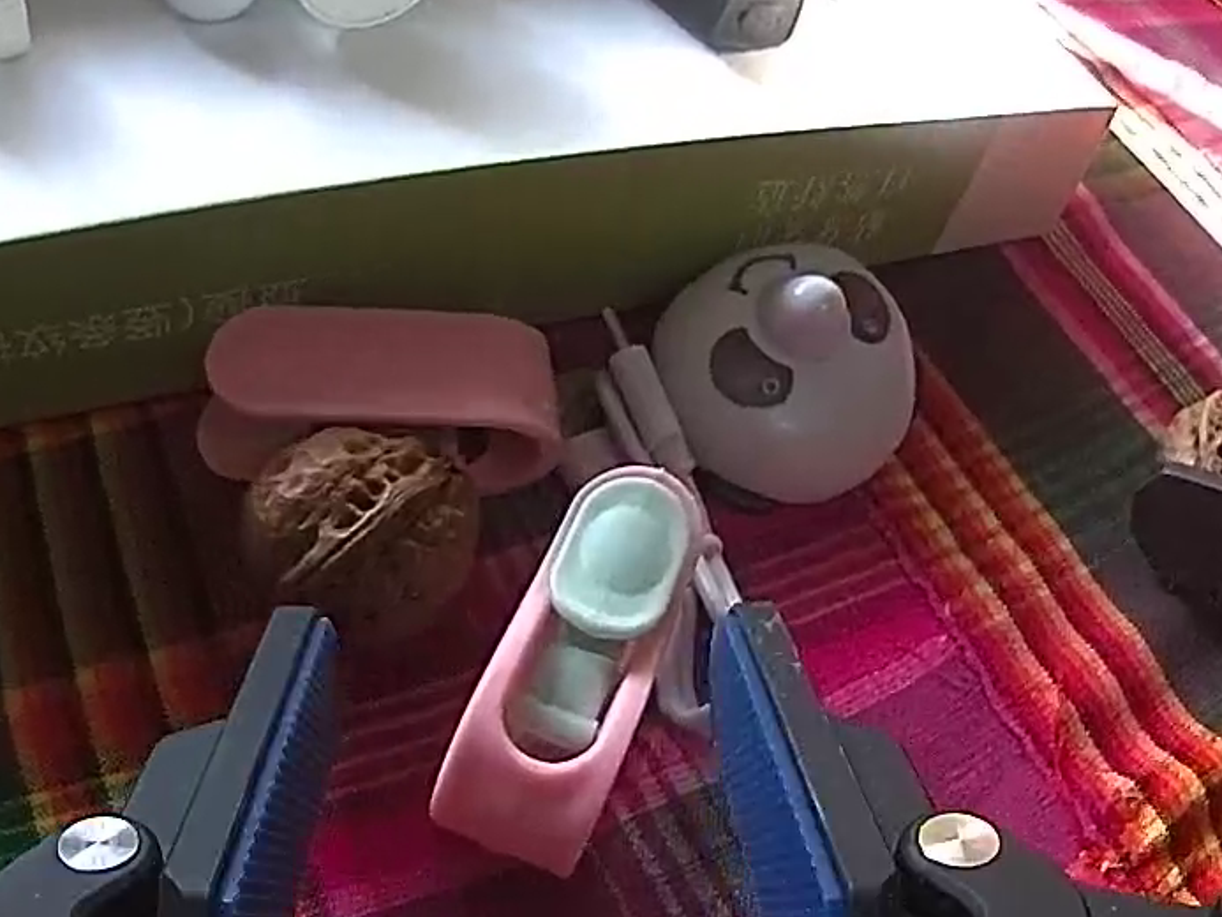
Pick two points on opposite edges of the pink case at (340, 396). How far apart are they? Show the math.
Actual size ≈ 4.5 cm
Edges: (211, 390), (558, 407)
Size in the image = √((558 − 211)² + (407 − 390)²) = 347 px
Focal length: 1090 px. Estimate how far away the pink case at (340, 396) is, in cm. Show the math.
Depth = focal length × actual size ÷ size in the image = 1090 × 4.5 ÷ 347 = 14.1 cm
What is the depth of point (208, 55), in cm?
21.5
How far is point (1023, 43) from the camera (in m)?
0.20
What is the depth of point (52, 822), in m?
0.12
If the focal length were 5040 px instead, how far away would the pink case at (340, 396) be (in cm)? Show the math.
Depth = focal length × actual size ÷ size in the image = 5040 × 4.5 ÷ 347 = 65.4 cm
